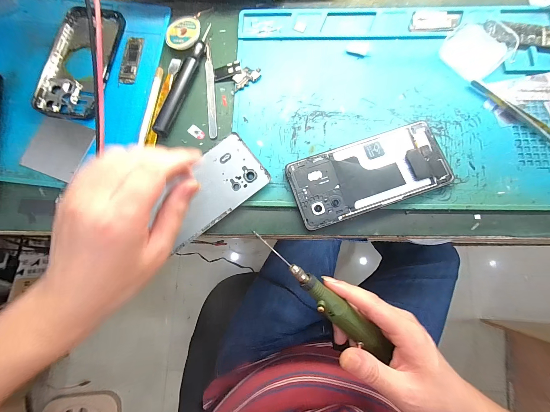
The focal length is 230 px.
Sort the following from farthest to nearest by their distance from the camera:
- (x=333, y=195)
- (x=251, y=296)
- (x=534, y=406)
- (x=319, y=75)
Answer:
(x=534, y=406)
(x=251, y=296)
(x=319, y=75)
(x=333, y=195)

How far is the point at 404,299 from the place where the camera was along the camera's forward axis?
0.49 meters

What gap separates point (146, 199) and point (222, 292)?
1.656ft

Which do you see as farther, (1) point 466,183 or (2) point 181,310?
(2) point 181,310

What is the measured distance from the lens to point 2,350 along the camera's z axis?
15.5 centimetres

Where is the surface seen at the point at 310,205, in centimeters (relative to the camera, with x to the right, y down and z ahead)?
(3.6, -0.1, 24.0)

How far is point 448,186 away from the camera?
0.25 metres

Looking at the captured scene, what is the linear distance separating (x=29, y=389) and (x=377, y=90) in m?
1.51

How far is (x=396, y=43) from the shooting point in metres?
0.28

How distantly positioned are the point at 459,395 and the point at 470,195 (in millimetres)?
185

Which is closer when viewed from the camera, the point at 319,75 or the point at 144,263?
the point at 144,263

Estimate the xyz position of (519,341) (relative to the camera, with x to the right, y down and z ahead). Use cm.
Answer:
(87.3, 48.5, 83.5)

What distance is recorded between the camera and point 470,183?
24.8 cm

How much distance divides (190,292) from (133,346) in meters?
0.30

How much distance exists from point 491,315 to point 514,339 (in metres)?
0.09

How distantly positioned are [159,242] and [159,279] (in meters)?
0.94

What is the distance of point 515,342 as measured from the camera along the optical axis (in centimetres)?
84.9

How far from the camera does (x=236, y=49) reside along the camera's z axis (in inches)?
11.33

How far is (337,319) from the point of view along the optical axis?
21.7cm

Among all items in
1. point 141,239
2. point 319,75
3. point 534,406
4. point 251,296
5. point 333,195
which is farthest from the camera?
point 534,406

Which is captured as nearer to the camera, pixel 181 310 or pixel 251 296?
pixel 251 296

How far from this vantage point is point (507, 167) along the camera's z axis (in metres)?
0.25

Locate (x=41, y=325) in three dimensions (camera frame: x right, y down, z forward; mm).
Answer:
(-158, 81, 159)
